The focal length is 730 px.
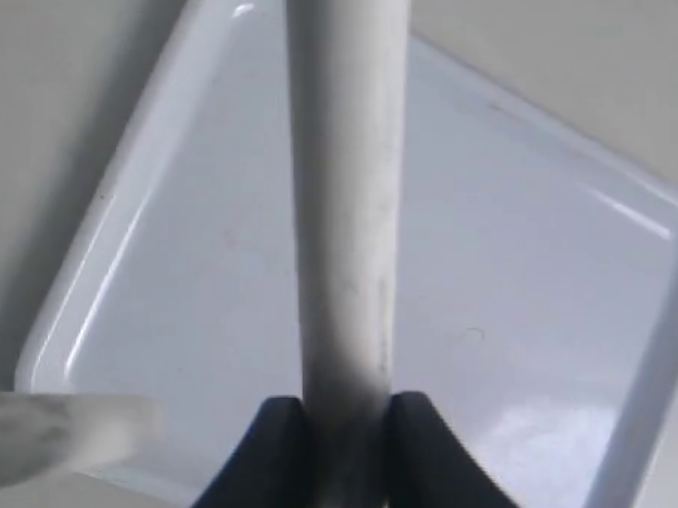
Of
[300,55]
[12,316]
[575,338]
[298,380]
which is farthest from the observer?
[575,338]

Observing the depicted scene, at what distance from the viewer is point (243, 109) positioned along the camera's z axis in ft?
0.887

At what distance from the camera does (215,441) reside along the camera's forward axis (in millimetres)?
276

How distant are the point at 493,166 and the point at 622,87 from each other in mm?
75

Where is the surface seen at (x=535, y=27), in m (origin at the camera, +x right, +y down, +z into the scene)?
(0.084, -0.097, 0.314)

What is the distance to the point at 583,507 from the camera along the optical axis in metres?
0.327

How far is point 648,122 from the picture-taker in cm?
33.3

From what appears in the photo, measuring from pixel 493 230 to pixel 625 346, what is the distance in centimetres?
8.4

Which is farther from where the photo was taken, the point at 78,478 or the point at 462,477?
the point at 78,478

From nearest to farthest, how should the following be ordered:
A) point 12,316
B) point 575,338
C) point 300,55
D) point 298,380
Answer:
1. point 300,55
2. point 12,316
3. point 298,380
4. point 575,338

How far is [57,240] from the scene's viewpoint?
25.8 centimetres

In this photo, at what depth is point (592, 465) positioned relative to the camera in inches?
12.91

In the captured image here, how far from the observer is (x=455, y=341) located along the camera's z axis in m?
0.305

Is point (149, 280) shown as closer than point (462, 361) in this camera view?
Yes

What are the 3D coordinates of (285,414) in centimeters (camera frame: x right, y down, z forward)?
(-0.8, 2.4, 10.8)

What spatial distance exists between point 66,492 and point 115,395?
1.50 inches

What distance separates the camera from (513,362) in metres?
0.314

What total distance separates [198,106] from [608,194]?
0.591 feet

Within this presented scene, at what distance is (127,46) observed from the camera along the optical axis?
264 millimetres

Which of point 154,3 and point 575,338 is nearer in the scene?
point 154,3

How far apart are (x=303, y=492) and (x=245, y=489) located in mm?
20

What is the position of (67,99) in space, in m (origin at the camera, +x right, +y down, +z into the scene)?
(-0.096, -0.055, 0.260)

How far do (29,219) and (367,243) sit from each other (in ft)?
0.654
